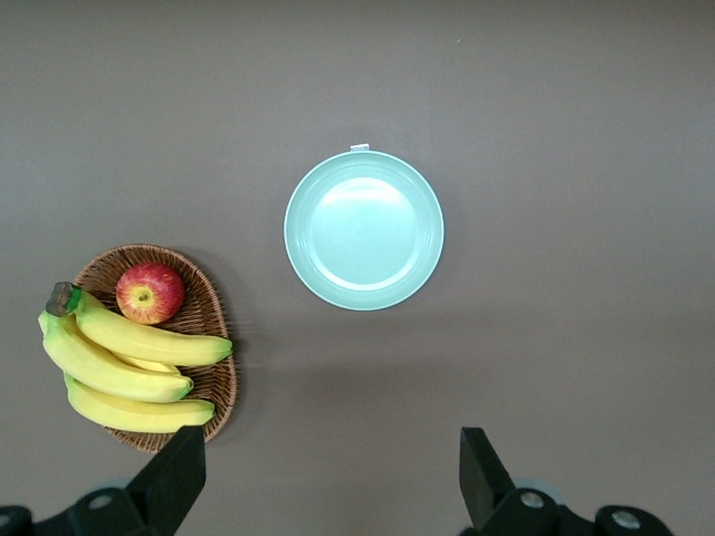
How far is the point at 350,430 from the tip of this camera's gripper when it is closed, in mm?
448

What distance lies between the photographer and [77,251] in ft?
1.869

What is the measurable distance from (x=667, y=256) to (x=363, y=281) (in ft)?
1.279

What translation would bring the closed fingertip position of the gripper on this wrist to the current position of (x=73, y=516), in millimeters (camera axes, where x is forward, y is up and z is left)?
(-66, 6, 56)

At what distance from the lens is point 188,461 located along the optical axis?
0.447ft

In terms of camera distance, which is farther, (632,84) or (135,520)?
(632,84)

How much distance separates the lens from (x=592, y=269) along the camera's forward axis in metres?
0.553

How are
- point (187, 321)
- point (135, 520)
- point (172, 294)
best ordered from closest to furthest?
point (135, 520) → point (172, 294) → point (187, 321)

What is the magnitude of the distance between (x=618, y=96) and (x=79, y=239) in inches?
27.98

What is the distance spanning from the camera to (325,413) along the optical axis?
0.584 metres

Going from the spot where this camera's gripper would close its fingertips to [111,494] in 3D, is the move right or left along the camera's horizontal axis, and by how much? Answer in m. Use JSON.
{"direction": "left", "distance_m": 0.050}

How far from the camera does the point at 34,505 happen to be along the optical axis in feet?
2.018

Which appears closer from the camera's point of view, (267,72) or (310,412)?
(267,72)

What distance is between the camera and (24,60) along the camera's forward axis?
543 millimetres

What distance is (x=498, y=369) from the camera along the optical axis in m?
0.571

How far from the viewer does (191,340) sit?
528mm

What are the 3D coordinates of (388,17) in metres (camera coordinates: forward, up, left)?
(0.525, 0.312, -0.033)

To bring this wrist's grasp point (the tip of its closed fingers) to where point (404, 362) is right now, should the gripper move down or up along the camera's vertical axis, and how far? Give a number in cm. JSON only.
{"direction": "down", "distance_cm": 5.6}

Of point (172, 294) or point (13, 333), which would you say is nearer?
point (172, 294)

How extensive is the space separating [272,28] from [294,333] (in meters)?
0.385

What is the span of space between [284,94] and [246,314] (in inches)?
11.25

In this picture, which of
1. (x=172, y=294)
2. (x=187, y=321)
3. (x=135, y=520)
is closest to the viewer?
(x=135, y=520)

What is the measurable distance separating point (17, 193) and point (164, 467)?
61.5 centimetres

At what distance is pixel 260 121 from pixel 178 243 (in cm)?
19.2

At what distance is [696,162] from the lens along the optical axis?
21.03 inches

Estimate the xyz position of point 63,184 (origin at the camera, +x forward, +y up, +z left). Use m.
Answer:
(0.560, 0.115, 0.389)

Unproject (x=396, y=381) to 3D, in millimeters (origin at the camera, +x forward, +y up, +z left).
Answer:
(576, -144, -47)
